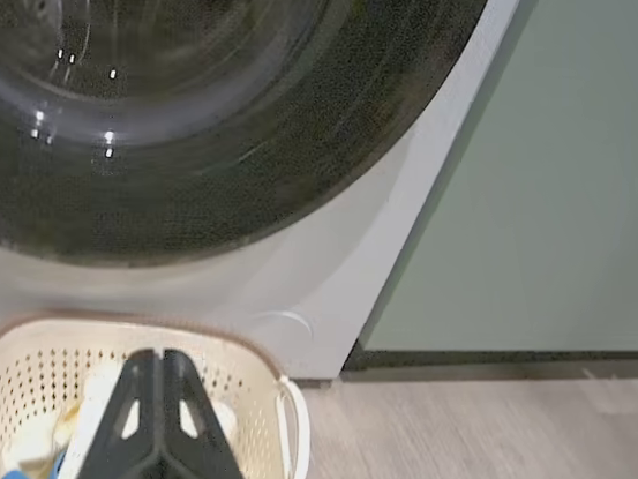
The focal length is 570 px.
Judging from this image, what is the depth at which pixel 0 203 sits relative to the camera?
1.350ft

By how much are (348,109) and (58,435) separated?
1.142 feet

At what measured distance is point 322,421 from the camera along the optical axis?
2.302 ft

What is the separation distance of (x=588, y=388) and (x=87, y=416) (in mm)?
739

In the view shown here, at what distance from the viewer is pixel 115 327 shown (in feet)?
1.791

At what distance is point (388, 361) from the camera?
78.1 cm

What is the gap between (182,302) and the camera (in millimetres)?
576

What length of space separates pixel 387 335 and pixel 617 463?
35.6 cm

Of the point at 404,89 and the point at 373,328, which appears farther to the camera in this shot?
the point at 373,328

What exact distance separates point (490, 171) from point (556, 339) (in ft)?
1.053

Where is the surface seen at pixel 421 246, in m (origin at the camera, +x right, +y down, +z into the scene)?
(0.097, 0.009, 0.615)

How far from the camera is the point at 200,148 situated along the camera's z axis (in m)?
0.460

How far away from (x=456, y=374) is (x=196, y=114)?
558 mm

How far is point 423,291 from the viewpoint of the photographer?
2.169 ft

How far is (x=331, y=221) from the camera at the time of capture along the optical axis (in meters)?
0.559

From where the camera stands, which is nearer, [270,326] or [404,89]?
[404,89]

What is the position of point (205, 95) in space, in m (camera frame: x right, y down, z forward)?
(-0.091, -0.117, 0.465)

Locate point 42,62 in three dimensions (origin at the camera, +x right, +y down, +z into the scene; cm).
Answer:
(-21.0, -13.9, 41.2)

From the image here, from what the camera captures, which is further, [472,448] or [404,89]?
[472,448]

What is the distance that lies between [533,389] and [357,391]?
0.894ft

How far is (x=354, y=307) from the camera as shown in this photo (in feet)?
2.136
